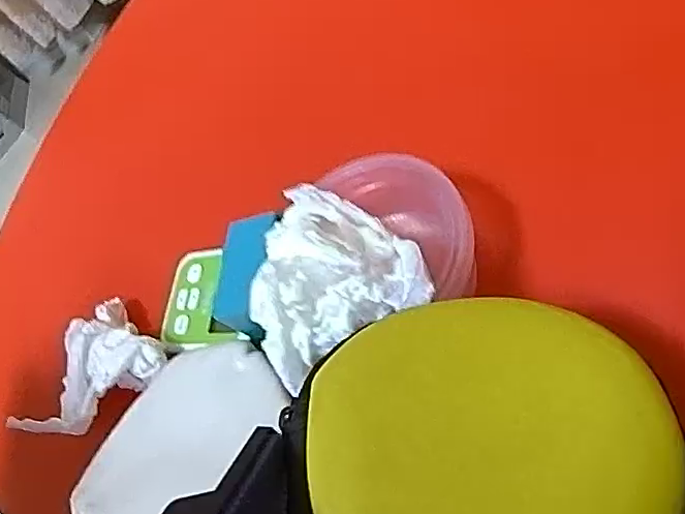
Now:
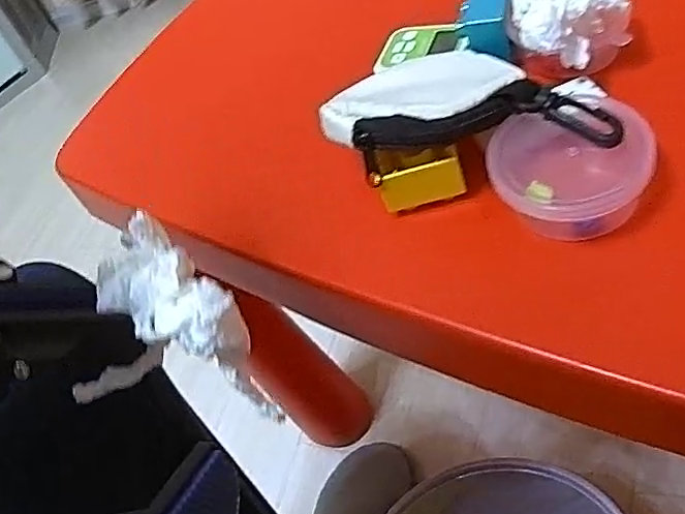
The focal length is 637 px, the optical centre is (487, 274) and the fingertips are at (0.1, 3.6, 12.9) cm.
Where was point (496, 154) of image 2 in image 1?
out of view
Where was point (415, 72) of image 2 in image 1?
[162, 418]
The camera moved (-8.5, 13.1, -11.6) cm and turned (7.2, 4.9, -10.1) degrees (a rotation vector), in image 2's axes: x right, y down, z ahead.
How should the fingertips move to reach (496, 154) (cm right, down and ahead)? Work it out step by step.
Match in image 1: out of view, so can't triangulate
Depth ≈ 23.0 cm
Right of the camera = (x - centre x) × depth / focal length = (496 - 487) × 23.0 / 637 = 0.3 cm
Down from the camera = (y - centre y) × depth / focal length = (154 - 274) × 23.0 / 637 = -4.3 cm
From the fingertips = (right, down, depth) - fingertips = (0.3, -4.3, 23.0) - (0.1, 3.6, 12.9) = (0.2, -7.9, 10.1) cm
Between the fingers? no
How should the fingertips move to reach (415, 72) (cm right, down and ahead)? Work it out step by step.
Match in image 1: (162, 418)
Lens distortion: large, but it mostly cancels out here
With the camera's turn undone = (162, 418) rotated by (-7.2, -4.9, 10.1) degrees = (48, 444)
Disparity in y = 444 - 72 = 372 px
Pixels from centre = 444 - 274 = 170 px
Depth = (focal length × move down - pixels from centre × move ahead) / disparity = (637 × 13.1 - 170 × (-11.6)) / 372 = (8344.7 - (-1972)) / 372 = 10316.7 / 372 = 27.7 cm
Right of the camera ≈ -3.2 cm
Down from the camera ≈ -9.1 cm
From the fingertips = (right, down, depth) - fingertips = (-3.2, -9.1, 27.7) - (0.1, 3.6, 12.9) = (-3.3, -12.7, 14.8) cm
Between the fingers? no
